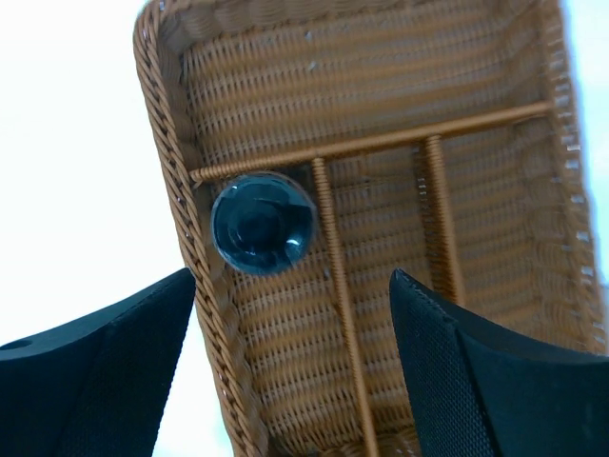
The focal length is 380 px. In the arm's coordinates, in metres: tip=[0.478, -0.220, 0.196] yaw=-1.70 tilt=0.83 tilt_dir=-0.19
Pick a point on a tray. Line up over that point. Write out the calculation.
Tray: pixel (422, 116)
Spot straight below the gripper: (287, 257)
Offset right in the image ≈ 0.112 m
Offset up in the image ≈ 0.104 m
Image right, in the arm's axes = (cos(yaw), sin(yaw)) = (cos(-1.70), sin(-1.70)) = (-0.129, -0.992)
Image up, in the arm's axes = (-sin(yaw), cos(yaw)) = (0.992, -0.129)
Move = offset right × image right + offset up × image up = 0.112 × (-0.129, -0.992) + 0.104 × (0.992, -0.129) = (0.089, -0.125) m
Goal = tip + move = (0.478, -0.220) + (0.089, -0.125) = (0.567, -0.345) m
Distance to move = √(0.089² + (-0.125)²) = 0.153 m
Lined up to begin with (within 0.02 m)? 0.153 ≥ 0.02, so no
